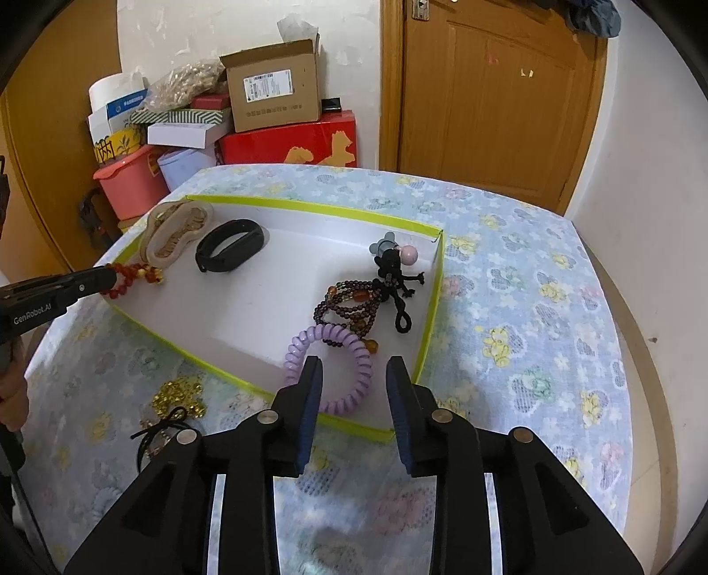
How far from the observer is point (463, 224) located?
9.98 inches

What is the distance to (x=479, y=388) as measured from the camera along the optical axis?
0.480 feet

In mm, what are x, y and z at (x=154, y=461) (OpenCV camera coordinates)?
(-55, 46, 50)

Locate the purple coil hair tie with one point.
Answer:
(330, 376)

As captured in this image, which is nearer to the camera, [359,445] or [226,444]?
[226,444]

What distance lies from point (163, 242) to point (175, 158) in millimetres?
564

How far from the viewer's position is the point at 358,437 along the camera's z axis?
0.431 feet

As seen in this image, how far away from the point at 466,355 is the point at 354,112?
865 mm

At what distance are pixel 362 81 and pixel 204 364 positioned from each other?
0.889m

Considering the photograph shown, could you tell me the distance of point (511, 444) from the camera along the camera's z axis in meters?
0.061

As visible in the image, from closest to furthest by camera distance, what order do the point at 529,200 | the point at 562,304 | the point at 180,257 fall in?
1. the point at 562,304
2. the point at 180,257
3. the point at 529,200

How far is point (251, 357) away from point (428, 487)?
13.0 centimetres

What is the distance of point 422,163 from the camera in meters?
0.852

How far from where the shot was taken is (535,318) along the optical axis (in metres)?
0.177

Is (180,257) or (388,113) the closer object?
(180,257)

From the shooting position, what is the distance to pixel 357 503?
10.7 cm

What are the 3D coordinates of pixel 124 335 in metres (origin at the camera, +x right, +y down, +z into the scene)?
(-0.195, 0.034, 0.171)

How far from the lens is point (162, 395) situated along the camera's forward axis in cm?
14.1
